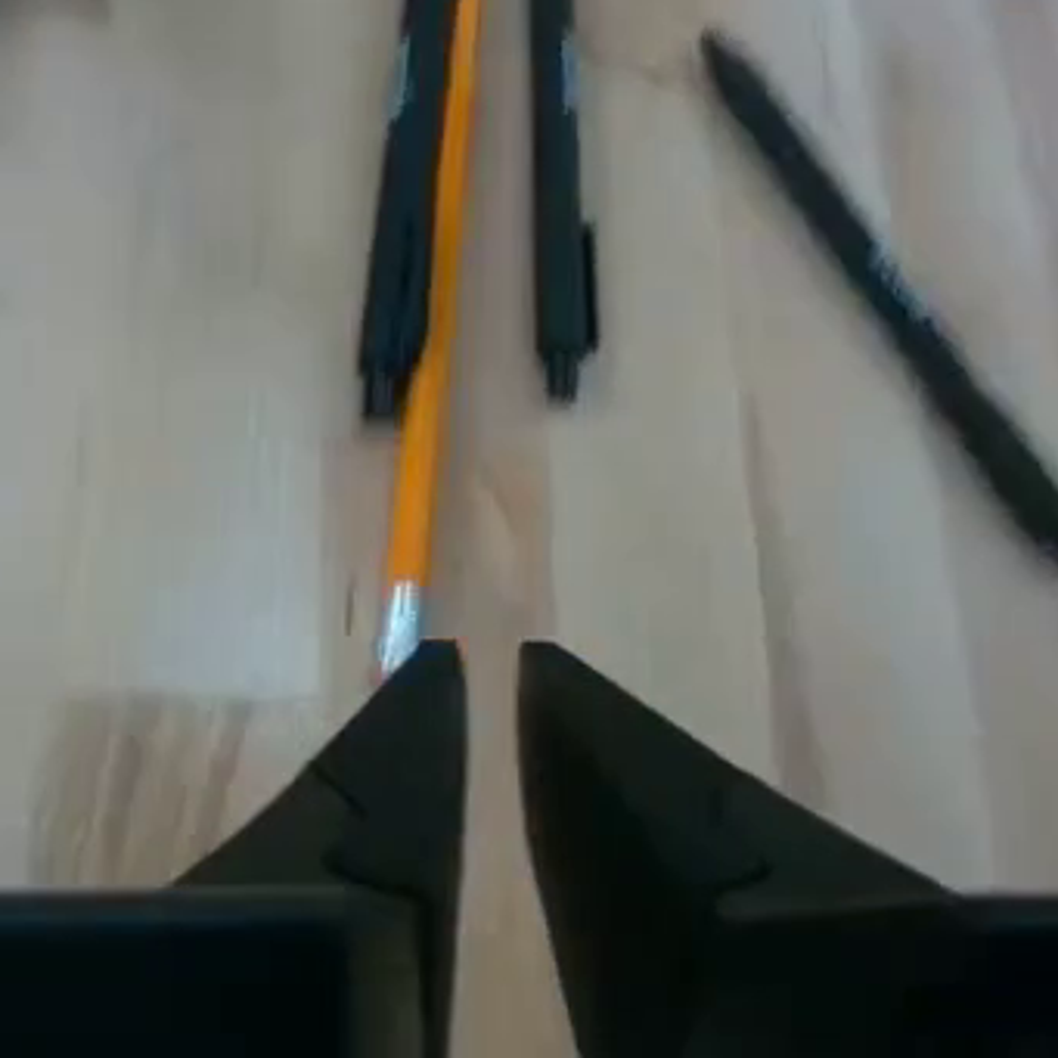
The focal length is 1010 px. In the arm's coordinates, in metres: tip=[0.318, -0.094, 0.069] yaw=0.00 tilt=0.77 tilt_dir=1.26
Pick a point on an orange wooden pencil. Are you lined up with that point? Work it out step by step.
Orange wooden pencil: at (411, 525)
Spot straight below the gripper: (354, 762)
Error right in the picture ≈ 0.008 m
Error up in the picture ≈ 0.040 m
Picture right, in the arm's axes = (cos(yaw), sin(yaw)) = (cos(0.00), sin(0.00)) = (1.000, 0.000)
Picture up, in the arm's axes = (-sin(yaw), cos(yaw)) = (0.000, 1.000)
Move = error right × picture right + error up × picture up = 0.008 × (1.000, 0.000) + 0.040 × (0.000, 1.000) = (0.008, 0.040) m
Goal = tip + move = (0.318, -0.094) + (0.008, 0.040) = (0.326, -0.054) m
Distance to move = √(0.008² + 0.040²) = 0.041 m
Lined up (within 0.02 m)? 0.041 ≥ 0.02, so no
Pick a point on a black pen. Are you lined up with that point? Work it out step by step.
Black pen: at (1025, 485)
Spot straight below the gripper: (354, 762)
Error right in the picture ≈ 0.145 m
Error up in the picture ≈ 0.061 m
Picture right, in the arm's axes = (cos(yaw), sin(yaw)) = (cos(0.00), sin(0.00)) = (1.000, 0.000)
Picture up, in the arm's axes = (-sin(yaw), cos(yaw)) = (0.000, 1.000)
Move = error right × picture right + error up × picture up = 0.145 × (1.000, 0.000) + 0.061 × (0.000, 1.000) = (0.145, 0.061) m
Goal = tip + move = (0.318, -0.094) + (0.145, 0.061) = (0.463, -0.033) m
Distance to move = √(0.145² + 0.061²) = 0.157 m
Lined up (within 0.02 m)? 0.157 ≥ 0.02, so no
